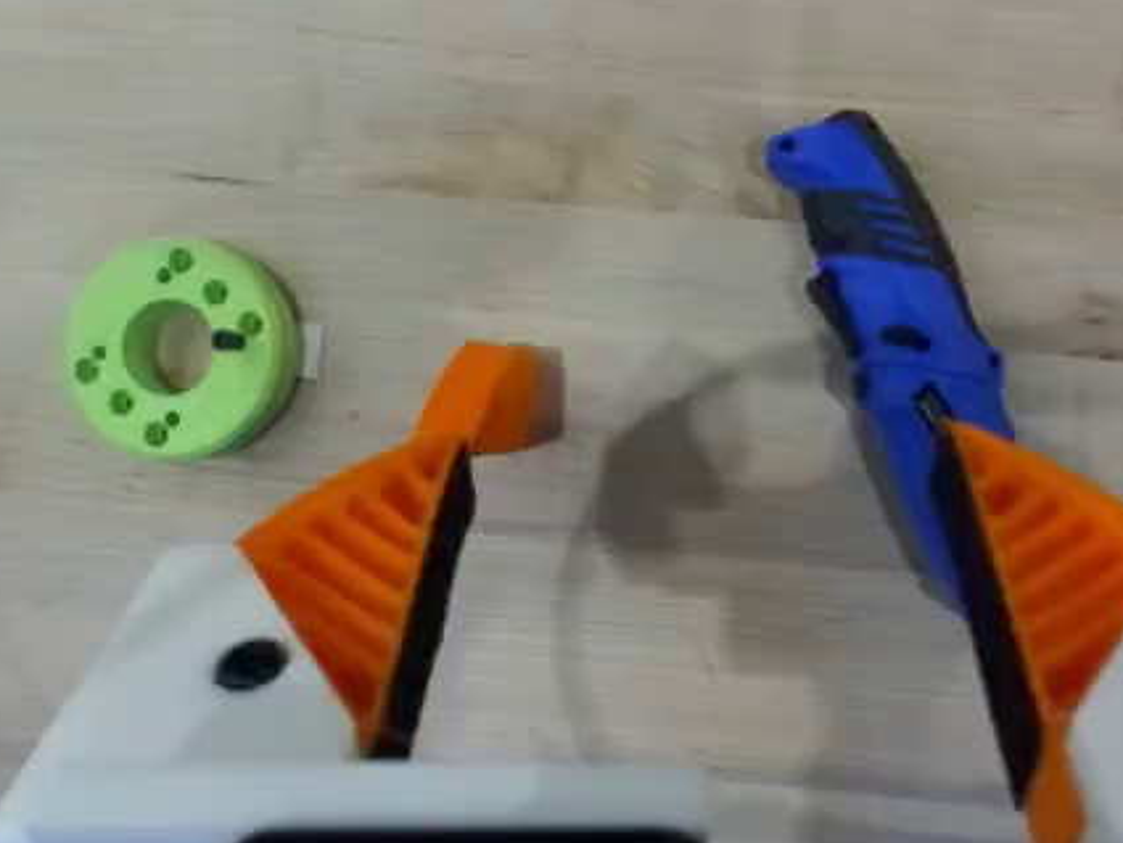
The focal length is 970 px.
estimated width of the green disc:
9.0 cm
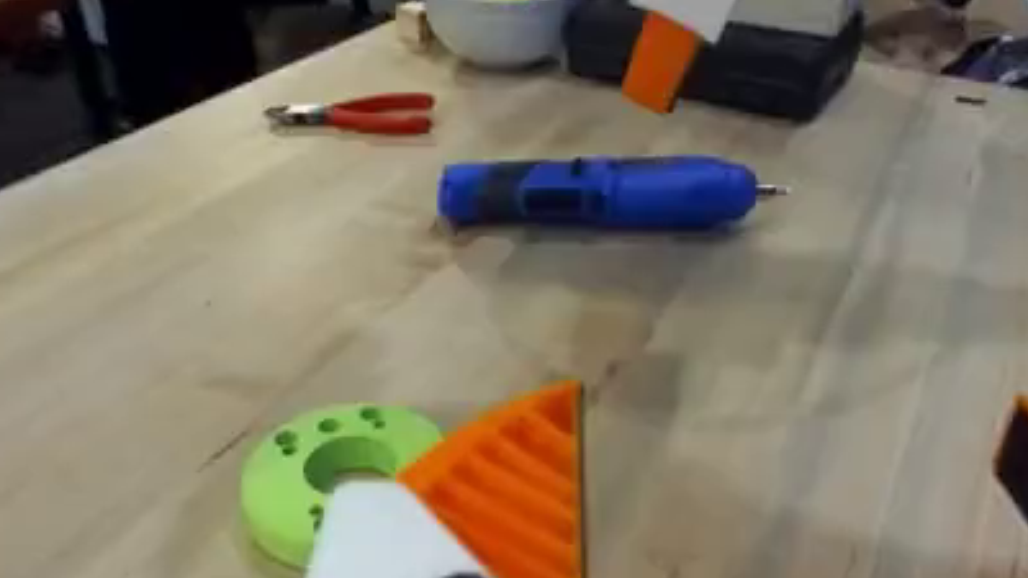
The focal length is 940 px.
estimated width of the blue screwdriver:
4.2 cm
